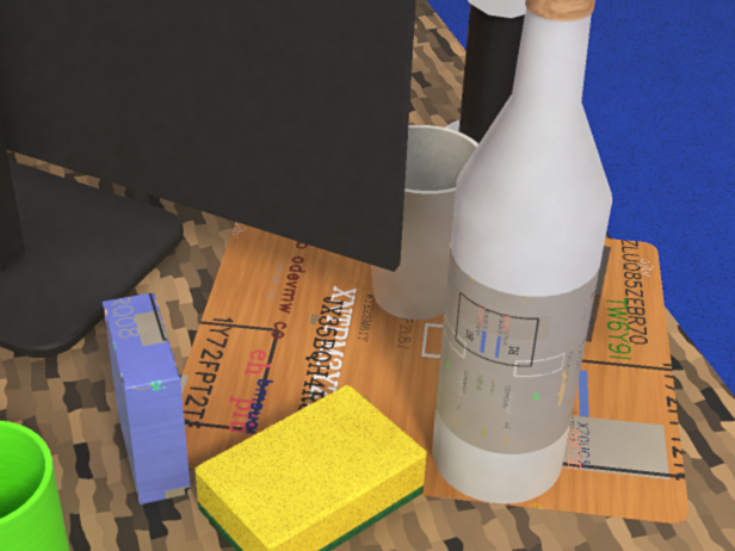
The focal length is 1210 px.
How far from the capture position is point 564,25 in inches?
20.63

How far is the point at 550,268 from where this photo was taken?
1.892 ft

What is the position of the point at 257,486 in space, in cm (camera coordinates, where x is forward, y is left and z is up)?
(63.9, 5.9, -11.2)

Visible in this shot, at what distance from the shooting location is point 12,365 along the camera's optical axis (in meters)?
0.756

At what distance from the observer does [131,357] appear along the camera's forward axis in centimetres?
63.3

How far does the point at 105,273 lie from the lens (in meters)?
0.816

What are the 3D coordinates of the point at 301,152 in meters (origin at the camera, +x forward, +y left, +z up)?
(0.673, 0.037, 0.069)

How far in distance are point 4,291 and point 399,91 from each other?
330mm

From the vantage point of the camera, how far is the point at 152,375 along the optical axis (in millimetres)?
623

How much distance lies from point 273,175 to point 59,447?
0.203 metres

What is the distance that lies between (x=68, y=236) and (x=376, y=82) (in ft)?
1.044

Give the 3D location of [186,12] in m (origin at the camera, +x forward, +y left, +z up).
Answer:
(0.654, 0.098, 0.143)

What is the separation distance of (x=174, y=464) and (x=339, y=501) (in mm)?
96

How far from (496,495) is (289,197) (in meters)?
0.206

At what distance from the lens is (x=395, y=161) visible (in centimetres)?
64.8

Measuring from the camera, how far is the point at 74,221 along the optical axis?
86.2cm

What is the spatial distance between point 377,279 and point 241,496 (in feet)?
0.697

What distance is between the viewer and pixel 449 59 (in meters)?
1.091
